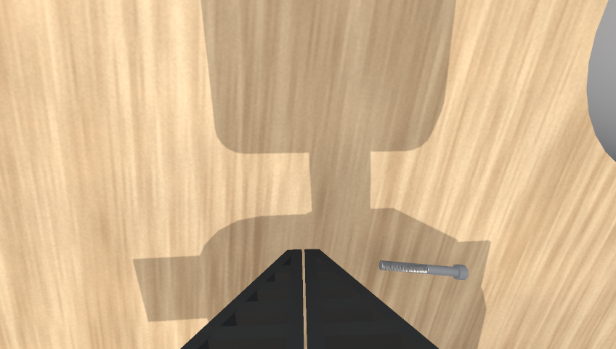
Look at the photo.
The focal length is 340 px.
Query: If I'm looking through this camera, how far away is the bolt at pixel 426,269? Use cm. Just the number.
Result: 10.3
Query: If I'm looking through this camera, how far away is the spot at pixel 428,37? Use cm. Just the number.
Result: 8.1
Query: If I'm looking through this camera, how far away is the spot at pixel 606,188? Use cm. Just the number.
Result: 10.1
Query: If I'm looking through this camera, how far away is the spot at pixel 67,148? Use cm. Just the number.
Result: 8.4
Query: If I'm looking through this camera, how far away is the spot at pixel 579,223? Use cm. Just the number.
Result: 10.6
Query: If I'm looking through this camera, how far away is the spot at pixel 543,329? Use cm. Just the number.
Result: 12.2
